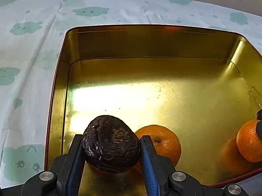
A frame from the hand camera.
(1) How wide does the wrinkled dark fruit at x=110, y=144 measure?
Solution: About 3.5 cm
